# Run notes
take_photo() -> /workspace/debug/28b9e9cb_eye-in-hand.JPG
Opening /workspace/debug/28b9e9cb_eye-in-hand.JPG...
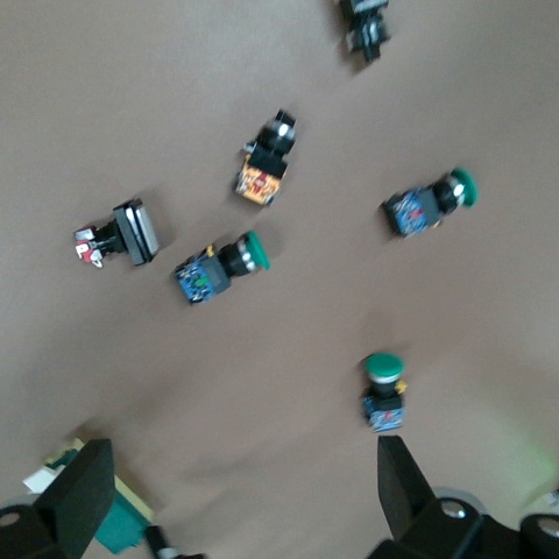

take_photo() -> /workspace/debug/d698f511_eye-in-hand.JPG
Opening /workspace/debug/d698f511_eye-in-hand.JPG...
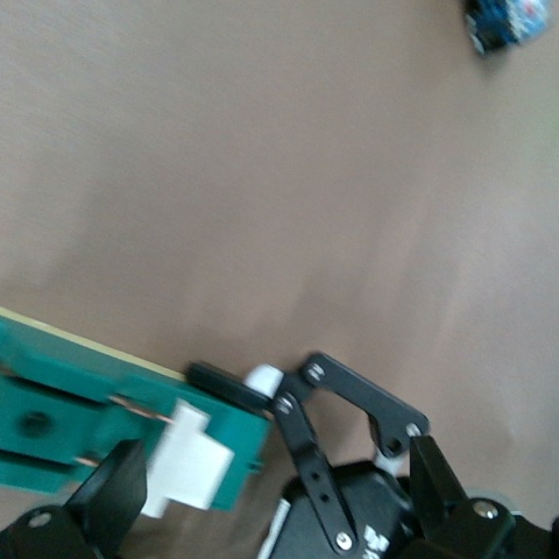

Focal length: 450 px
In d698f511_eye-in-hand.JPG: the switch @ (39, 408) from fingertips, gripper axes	left 7.2 cm, up 2.3 cm and back 2.3 cm
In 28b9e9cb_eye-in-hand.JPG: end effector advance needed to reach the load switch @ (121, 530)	25.4 cm
